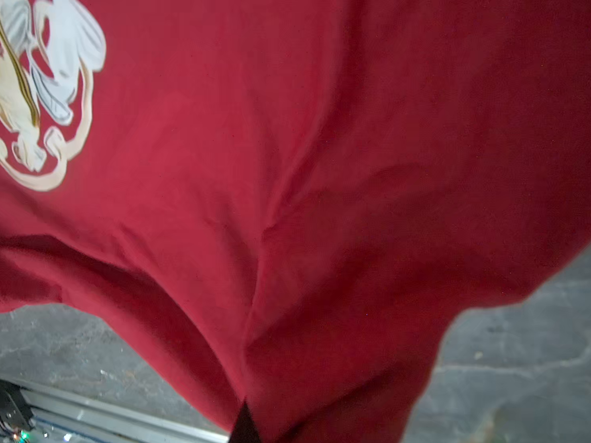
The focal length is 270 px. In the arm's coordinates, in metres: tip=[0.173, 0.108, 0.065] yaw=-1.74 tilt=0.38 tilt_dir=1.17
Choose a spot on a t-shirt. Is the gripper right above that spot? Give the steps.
T-shirt: pixel (271, 180)
Spot straight below the gripper: (310, 304)
Offset right in the picture ≈ -0.019 m
Offset up in the picture ≈ 0.061 m
Picture right, in the arm's axes = (cos(yaw), sin(yaw)) = (cos(-1.74), sin(-1.74)) = (-0.168, -0.986)
Picture up, in the arm's axes = (-sin(yaw), cos(yaw)) = (0.986, -0.168)
Move = offset right × picture right + offset up × picture up = -0.019 × (-0.168, -0.986) + 0.061 × (0.986, -0.168) = (0.063, 0.008) m
Goal = tip + move = (0.173, 0.108) + (0.063, 0.008) = (0.236, 0.116) m
Distance to move = √(0.063² + 0.008²) = 0.064 m
Lined up (within 0.02 m)? 0.064 ≥ 0.02, so no
